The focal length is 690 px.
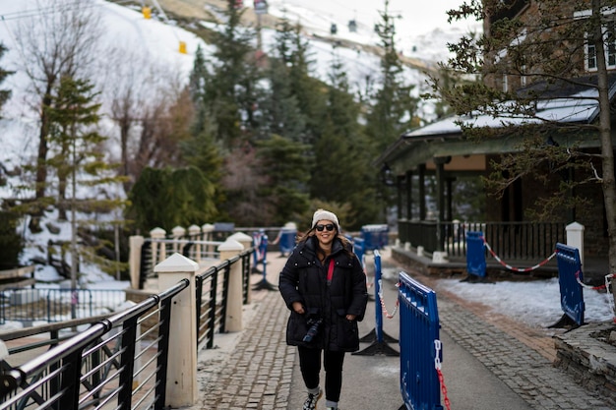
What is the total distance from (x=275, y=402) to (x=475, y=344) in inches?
143

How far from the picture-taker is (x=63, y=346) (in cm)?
336

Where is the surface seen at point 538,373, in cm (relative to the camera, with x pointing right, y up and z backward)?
(248, -181, -743)

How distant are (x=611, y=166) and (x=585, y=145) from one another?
798 cm

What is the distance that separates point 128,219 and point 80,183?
11.6 feet

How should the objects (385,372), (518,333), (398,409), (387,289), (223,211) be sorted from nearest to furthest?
(398,409)
(385,372)
(518,333)
(387,289)
(223,211)

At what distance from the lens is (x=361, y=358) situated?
8594 mm

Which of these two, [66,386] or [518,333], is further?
[518,333]

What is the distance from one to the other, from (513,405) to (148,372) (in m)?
8.76

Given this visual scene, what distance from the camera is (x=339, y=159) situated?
5334cm

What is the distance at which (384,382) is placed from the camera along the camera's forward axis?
286 inches

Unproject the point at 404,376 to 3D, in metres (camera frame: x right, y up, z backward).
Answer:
(0.83, -1.46, -5.92)

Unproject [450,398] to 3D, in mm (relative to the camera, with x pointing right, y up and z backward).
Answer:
(1360, -1854, -6621)

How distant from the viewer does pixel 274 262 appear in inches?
1054

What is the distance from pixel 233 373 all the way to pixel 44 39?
34835 millimetres

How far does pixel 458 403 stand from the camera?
6418mm

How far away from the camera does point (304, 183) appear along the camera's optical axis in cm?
4928

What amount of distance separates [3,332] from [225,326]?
15.1 feet

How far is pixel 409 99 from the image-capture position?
6625 cm

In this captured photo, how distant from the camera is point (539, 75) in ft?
27.5

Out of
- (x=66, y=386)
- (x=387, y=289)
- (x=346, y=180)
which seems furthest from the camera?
(x=346, y=180)

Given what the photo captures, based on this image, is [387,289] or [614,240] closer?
[614,240]

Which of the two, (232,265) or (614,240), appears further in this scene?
(232,265)
